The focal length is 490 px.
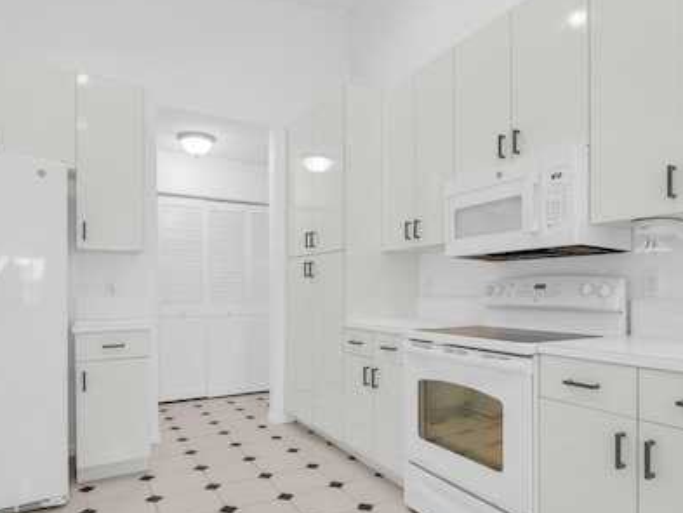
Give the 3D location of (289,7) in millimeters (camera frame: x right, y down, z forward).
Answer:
(-445, -2103, 4362)

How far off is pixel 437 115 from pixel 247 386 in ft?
11.8

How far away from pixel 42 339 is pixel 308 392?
1.84 m

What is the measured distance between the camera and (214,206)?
17.0 ft

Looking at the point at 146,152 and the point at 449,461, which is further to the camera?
the point at 146,152

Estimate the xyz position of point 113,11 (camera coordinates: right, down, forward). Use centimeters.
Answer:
(-167, -178, 374)

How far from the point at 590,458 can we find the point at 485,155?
4.88 ft

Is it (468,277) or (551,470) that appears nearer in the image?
(551,470)

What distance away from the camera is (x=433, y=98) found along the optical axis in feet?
9.53

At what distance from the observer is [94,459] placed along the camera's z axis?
2859 millimetres

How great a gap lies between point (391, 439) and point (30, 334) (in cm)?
198

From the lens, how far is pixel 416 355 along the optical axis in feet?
7.99

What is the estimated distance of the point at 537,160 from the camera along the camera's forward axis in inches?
86.0

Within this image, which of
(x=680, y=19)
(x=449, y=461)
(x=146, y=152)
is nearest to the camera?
(x=680, y=19)

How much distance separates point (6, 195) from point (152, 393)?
5.83ft

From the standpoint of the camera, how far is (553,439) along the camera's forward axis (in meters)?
1.78

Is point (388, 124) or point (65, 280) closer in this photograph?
point (65, 280)

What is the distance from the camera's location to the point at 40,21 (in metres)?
3.53

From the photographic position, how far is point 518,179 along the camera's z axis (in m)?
2.27

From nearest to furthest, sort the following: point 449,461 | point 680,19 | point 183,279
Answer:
1. point 680,19
2. point 449,461
3. point 183,279

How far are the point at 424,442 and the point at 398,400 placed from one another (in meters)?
0.33

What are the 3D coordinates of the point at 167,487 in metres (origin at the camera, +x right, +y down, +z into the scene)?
(-1.02, 1.36, 2.77)

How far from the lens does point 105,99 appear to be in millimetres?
3278
